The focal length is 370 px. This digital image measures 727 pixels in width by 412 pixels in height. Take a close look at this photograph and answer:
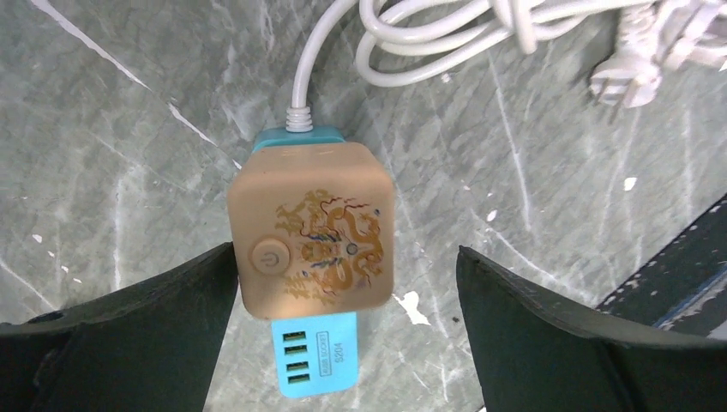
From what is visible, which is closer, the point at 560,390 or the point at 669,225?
the point at 560,390

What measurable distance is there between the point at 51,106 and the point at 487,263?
20.9cm

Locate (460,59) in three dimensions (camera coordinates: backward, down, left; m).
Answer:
(-0.196, -0.079, -0.052)

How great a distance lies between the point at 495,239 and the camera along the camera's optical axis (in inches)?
9.96

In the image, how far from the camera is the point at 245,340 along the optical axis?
0.241 metres

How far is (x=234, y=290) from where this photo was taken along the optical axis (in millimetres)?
143

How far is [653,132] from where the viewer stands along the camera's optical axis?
0.249 meters

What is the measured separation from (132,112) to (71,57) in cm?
3.3

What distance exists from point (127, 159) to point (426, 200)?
169mm

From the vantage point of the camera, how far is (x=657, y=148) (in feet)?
0.834

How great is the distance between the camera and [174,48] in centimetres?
17.8

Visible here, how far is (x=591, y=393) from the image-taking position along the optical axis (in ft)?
0.204

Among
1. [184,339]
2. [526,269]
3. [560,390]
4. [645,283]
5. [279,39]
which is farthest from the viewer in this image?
[645,283]

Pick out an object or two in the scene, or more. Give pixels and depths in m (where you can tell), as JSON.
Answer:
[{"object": "grey marbled bench", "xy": [111, 129], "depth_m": 0.184}, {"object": "socket", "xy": [313, 236], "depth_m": 0.126}, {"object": "white cord", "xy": [300, 77]}]

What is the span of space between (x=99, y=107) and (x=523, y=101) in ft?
0.759

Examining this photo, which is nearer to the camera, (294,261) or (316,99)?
(294,261)

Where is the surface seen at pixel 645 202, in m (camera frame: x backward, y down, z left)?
(-0.268, -0.005, -0.207)

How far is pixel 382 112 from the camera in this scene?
0.685 feet
